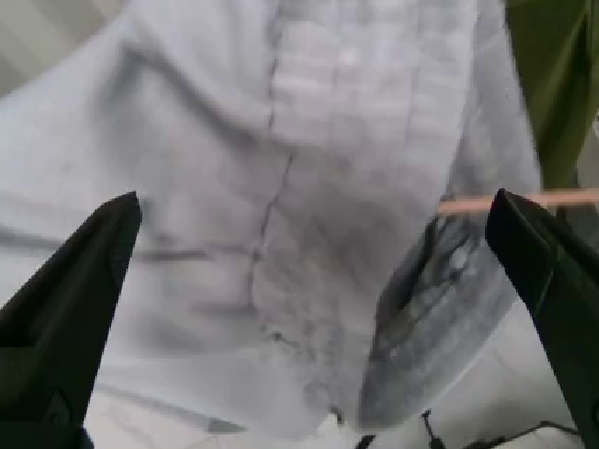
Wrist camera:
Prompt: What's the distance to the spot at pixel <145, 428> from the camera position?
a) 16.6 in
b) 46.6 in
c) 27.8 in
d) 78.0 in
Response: b) 46.6 in

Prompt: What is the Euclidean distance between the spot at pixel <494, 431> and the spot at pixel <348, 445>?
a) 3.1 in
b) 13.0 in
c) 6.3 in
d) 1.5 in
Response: b) 13.0 in

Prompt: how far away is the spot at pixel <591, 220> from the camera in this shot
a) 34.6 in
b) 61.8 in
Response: a) 34.6 in

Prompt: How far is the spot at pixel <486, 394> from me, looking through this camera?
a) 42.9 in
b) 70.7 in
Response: a) 42.9 in

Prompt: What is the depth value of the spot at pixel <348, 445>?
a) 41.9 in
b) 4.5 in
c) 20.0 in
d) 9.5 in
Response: a) 41.9 in

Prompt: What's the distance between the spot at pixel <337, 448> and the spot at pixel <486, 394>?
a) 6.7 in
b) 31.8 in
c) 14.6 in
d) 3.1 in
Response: c) 14.6 in

